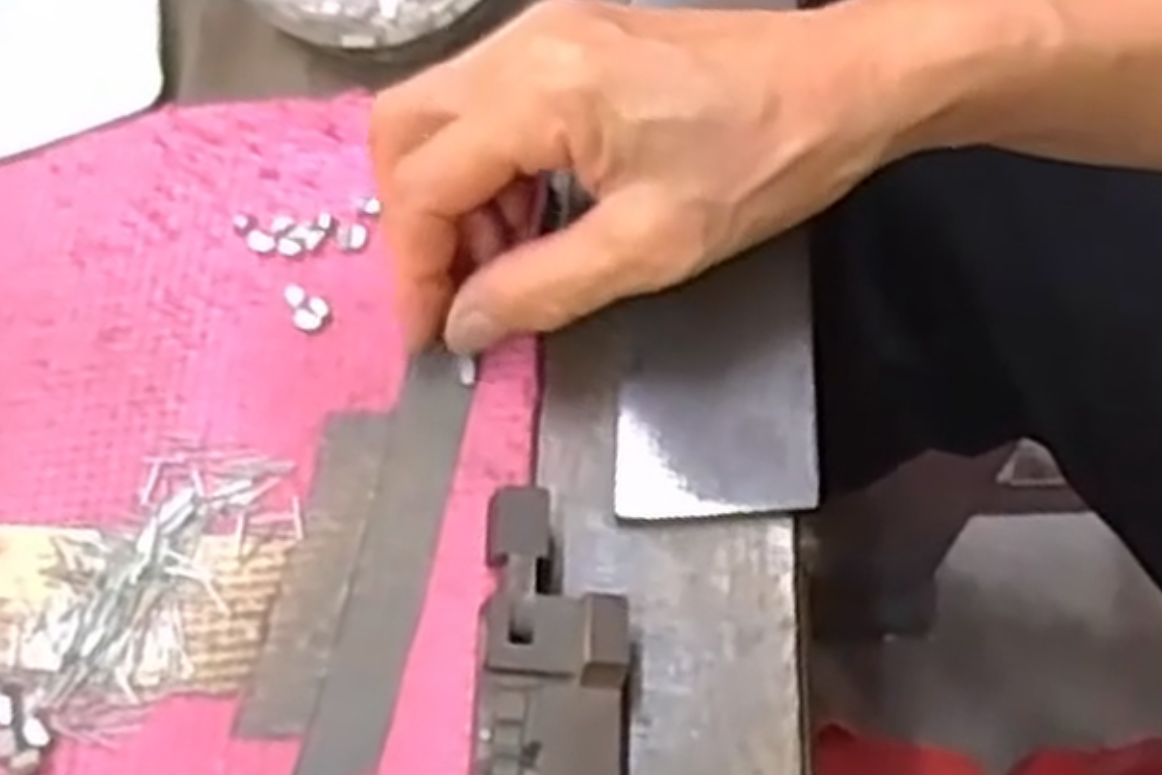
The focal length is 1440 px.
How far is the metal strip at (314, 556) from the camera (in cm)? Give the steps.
Opposite edges: (367, 410), (265, 741)
Actual span ~ 8.2 cm
Span in pixels = sqrt((367 - 265)**2 + (741 - 410)**2) = 346 px
Distance = focal length * actual span / span in pixels = 1440 * 8.2 / 346 = 34.1 cm
